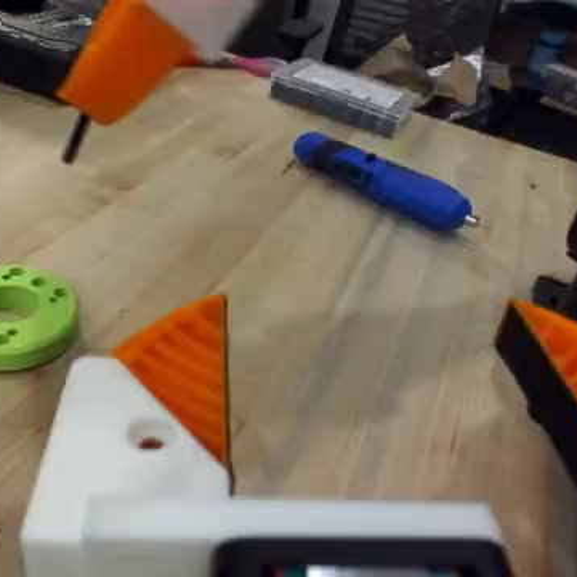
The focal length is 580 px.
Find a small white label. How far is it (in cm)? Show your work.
Pixel: (319, 74)
Opposite edges: (302, 69), (396, 100)
Apparent size = sqrt((396 - 302)**2 + (100 - 69)**2) = 99 px
True size ~ 14.6 cm
Depth = focal length * true size / apparent size = 580 * 14.6 / 99 = 85.5 cm
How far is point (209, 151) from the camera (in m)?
0.67
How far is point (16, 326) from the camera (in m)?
0.37
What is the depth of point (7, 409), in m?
0.34
